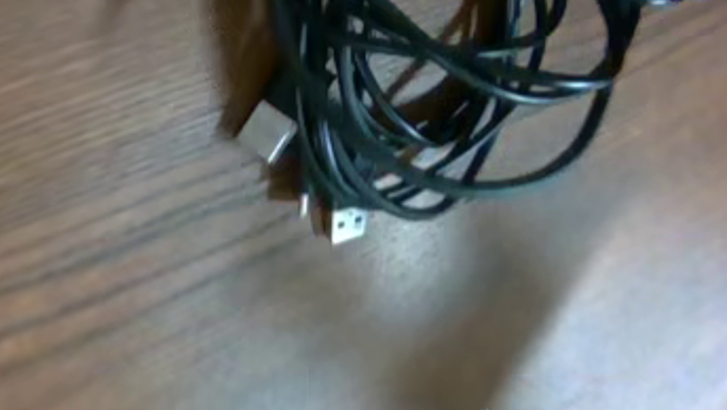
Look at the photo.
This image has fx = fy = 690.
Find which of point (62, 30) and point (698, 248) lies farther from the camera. Point (698, 248) sits farther back.
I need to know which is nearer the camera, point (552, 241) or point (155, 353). Point (155, 353) is closer to the camera.
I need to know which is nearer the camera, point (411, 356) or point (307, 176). Point (307, 176) is the nearer one.
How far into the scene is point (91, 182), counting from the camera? Estimated at 16.2 cm.
